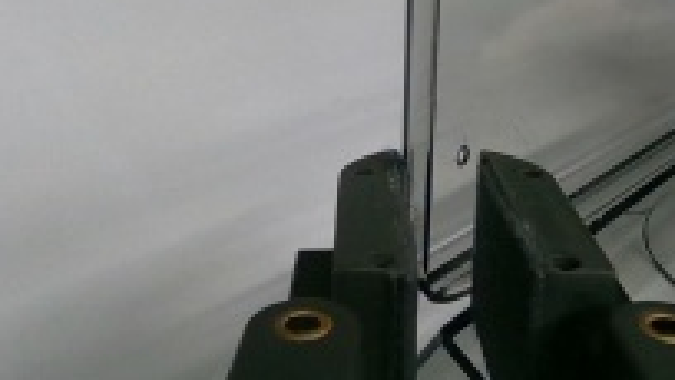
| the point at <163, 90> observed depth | 18.0cm |
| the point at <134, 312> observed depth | 14.0cm |
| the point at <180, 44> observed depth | 19.3cm |
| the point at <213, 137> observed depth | 17.6cm |
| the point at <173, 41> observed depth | 19.2cm |
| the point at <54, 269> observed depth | 14.0cm |
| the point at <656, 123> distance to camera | 17.7cm |
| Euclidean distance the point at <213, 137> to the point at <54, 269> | 5.1cm |
